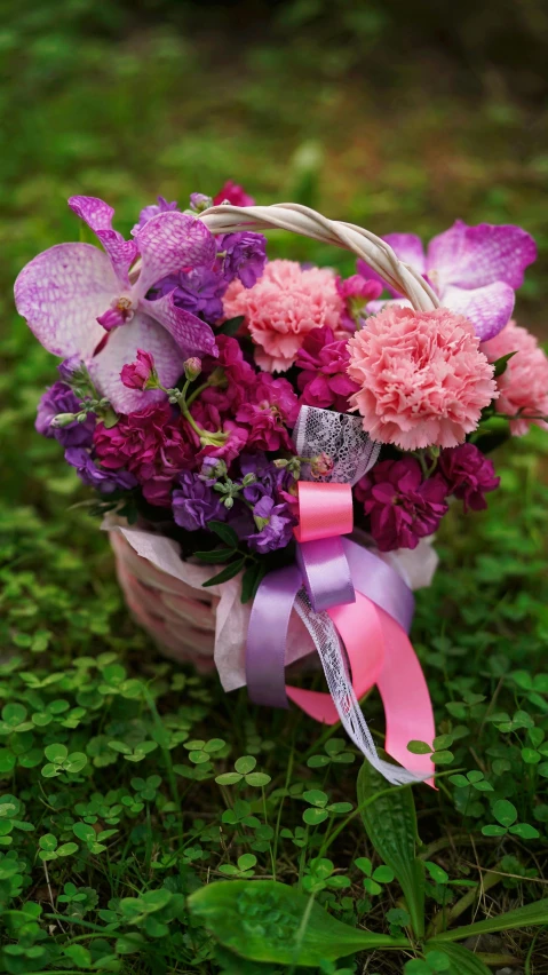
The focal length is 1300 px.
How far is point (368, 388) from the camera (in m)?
0.57
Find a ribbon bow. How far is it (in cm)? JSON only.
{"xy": [342, 609], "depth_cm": 60.4}
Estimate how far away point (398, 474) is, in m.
0.60
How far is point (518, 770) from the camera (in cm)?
61.7
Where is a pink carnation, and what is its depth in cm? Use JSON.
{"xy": [420, 378], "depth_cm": 56.0}
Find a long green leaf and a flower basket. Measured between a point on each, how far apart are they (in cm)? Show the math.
Long green leaf: at (277, 924), depth ≈ 54.2 cm
Flower basket: at (285, 433), depth ≈ 58.5 cm
Gap across the image ≈ 20.6 cm
Depth gap = 58.5 − 54.2 = 4.3 cm
Distance = √(gap across the image² + depth gap²) = √(20.6² + 4.3²) = 21.0 cm
